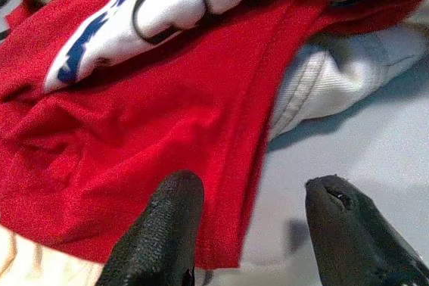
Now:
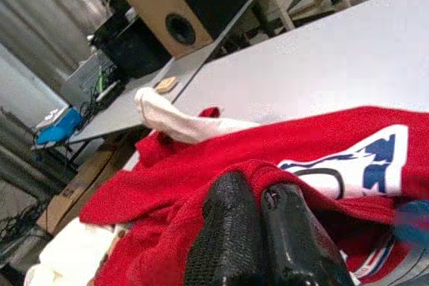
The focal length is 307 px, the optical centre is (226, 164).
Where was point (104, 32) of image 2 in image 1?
out of view
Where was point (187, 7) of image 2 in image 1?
out of view
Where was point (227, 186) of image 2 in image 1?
on the gripper
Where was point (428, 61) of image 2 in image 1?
out of view
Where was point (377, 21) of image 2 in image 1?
out of view
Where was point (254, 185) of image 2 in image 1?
on the gripper
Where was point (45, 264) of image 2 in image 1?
out of view
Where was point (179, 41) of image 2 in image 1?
out of view
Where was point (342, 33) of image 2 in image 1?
out of view
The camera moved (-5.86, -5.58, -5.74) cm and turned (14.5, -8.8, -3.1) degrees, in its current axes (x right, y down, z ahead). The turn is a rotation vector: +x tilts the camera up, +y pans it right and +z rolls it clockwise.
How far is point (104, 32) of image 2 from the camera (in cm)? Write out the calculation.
In image 1: out of view, so can't triangulate
Estimated depth ≈ 109.7 cm
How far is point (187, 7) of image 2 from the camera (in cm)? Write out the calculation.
In image 1: out of view, so can't triangulate
Estimated depth ≈ 83.6 cm
